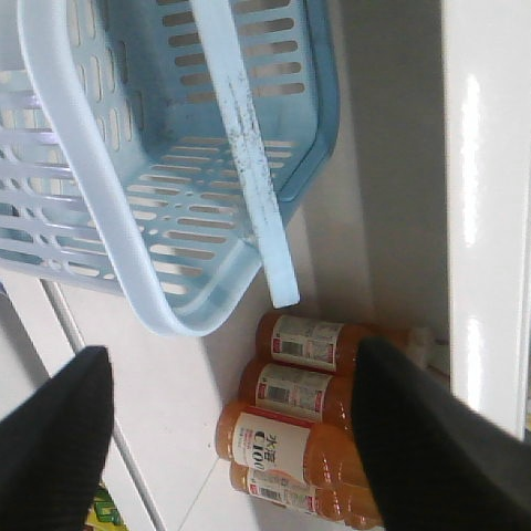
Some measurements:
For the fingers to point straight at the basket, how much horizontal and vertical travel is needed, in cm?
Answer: Left 5.1 centimetres and up 0.7 centimetres.
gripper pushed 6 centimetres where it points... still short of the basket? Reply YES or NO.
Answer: YES.
